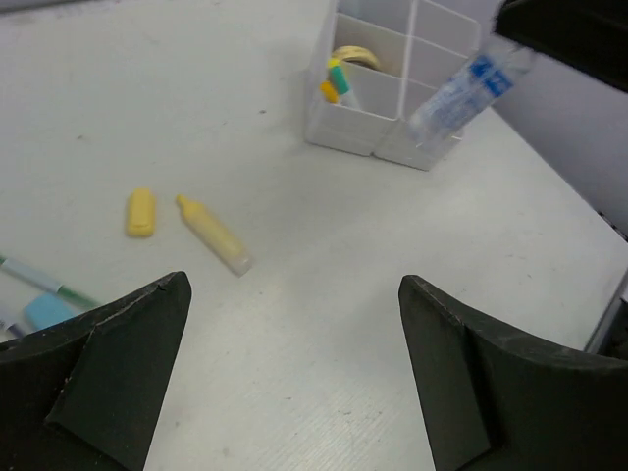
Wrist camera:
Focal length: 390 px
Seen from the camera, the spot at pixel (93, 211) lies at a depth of 358 mm.
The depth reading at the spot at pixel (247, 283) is 376 mm.
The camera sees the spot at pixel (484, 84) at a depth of 235 mm.
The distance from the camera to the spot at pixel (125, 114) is 418 mm.
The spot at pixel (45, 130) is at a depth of 380 mm.
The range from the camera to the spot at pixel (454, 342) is 94 mm.
